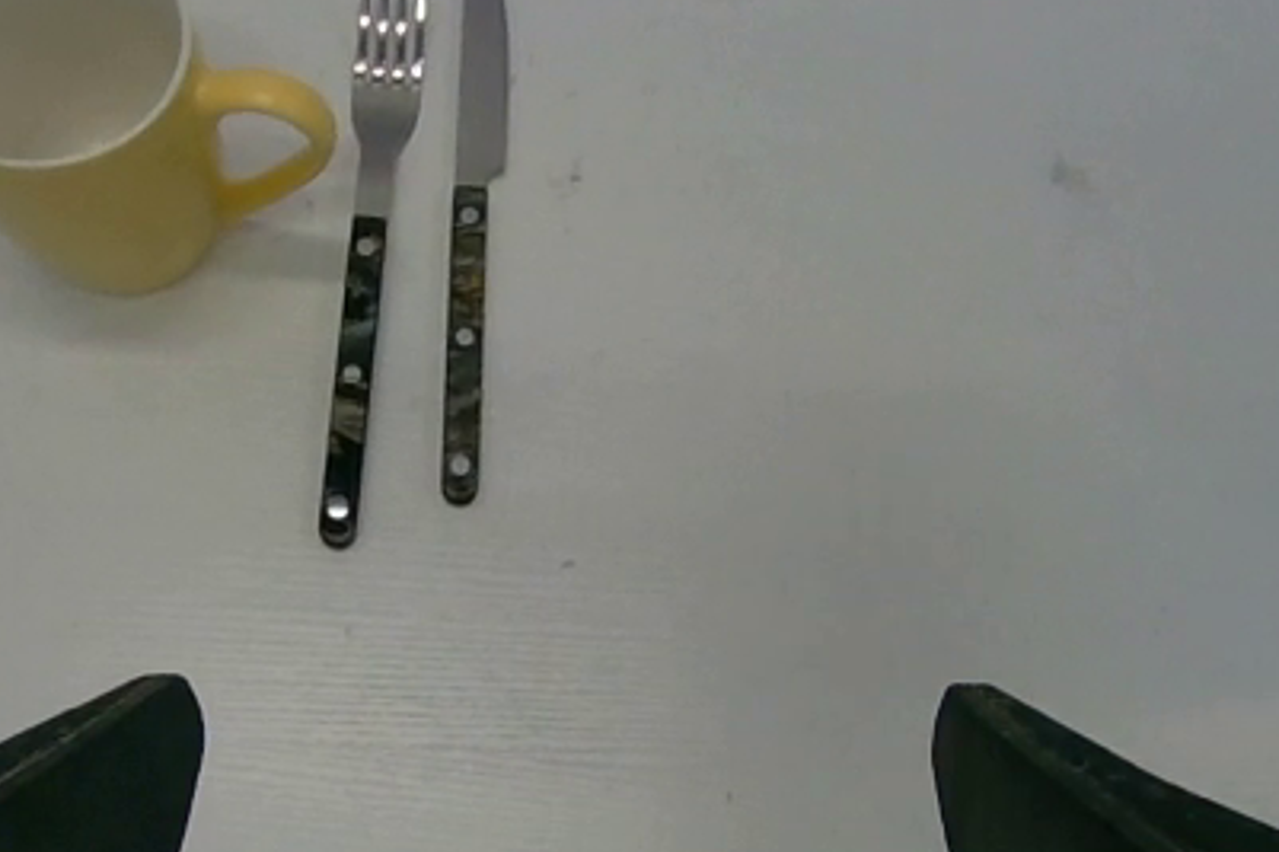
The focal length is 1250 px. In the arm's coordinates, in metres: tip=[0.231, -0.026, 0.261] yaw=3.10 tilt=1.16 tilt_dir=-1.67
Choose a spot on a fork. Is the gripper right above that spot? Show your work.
Fork: pixel (387, 81)
Going straight down, the gripper lands at: (482, 832)
Error right in the image ≈ -0.045 m
Error up in the image ≈ 0.264 m
Image right, in the arm's axes = (cos(yaw), sin(yaw)) = (cos(3.10), sin(3.10)) = (-0.999, 0.042)
Image up, in the arm's axes = (-sin(yaw), cos(yaw)) = (-0.042, -0.999)
Move = error right × image right + error up × image up = -0.045 × (-0.999, 0.042) + 0.264 × (-0.042, -0.999) = (0.034, -0.266) m
Goal = tip + move = (0.231, -0.026) + (0.034, -0.266) = (0.265, -0.292) m
Distance to move = √(0.034² + (-0.266)²) = 0.268 m
Lined up (within 0.02 m)? 0.268 ≥ 0.02, so no
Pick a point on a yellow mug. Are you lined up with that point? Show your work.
Yellow mug: pixel (46, 71)
Going straight down, the gripper lands at: (482, 832)
Error right in the image ≈ -0.146 m
Error up in the image ≈ 0.225 m
Image right, in the arm's axes = (cos(yaw), sin(yaw)) = (cos(3.10), sin(3.10)) = (-0.999, 0.042)
Image up, in the arm's axes = (-sin(yaw), cos(yaw)) = (-0.042, -0.999)
Move = error right × image right + error up × image up = -0.146 × (-0.999, 0.042) + 0.225 × (-0.042, -0.999) = (0.136, -0.231) m
Goal = tip + move = (0.231, -0.026) + (0.136, -0.231) = (0.367, -0.257) m
Distance to move = √(0.136² + (-0.231)²) = 0.268 m
Lined up (within 0.02 m)? 0.268 ≥ 0.02, so no
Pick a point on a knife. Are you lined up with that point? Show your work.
Knife: pixel (486, 49)
Going straight down, the gripper lands at: (482, 832)
Error right in the image ≈ -0.010 m
Error up in the image ≈ 0.281 m
Image right, in the arm's axes = (cos(yaw), sin(yaw)) = (cos(3.10), sin(3.10)) = (-0.999, 0.042)
Image up, in the arm's axes = (-sin(yaw), cos(yaw)) = (-0.042, -0.999)
Move = error right × image right + error up × image up = -0.010 × (-0.999, 0.042) + 0.281 × (-0.042, -0.999) = (-0.002, -0.281) m
Goal = tip + move = (0.231, -0.026) + (-0.002, -0.281) = (0.229, -0.307) m
Distance to move = √((-0.002)² + (-0.281)²) = 0.281 m
Lined up (within 0.02 m)? 0.281 ≥ 0.02, so no
